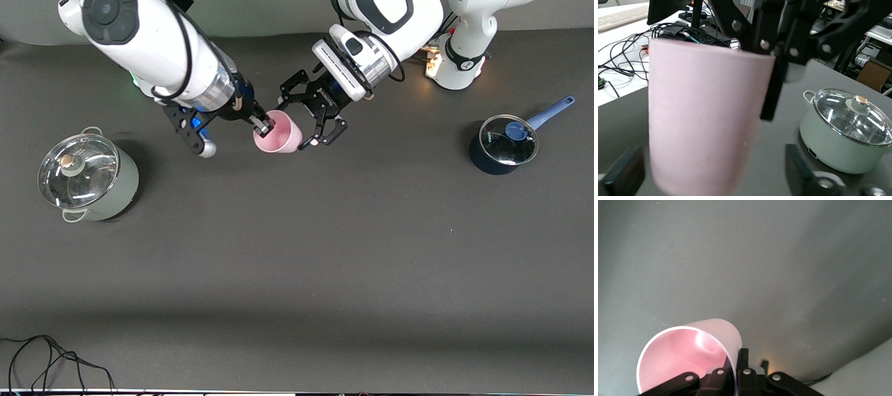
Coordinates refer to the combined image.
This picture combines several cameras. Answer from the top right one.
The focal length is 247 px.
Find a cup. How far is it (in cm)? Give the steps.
Pixel: (703, 118)
Edge pixels: (648, 116), (754, 130)
Apparent span = √((754 − 648)² + (130 − 116)²) = 107 px
True span ≈ 5.5 cm
Depth = focal length × true span ÷ apparent span = 247 × 5.5 ÷ 107 = 12.7 cm
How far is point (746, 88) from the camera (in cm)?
11.7
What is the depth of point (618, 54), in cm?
97.7
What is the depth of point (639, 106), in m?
0.754
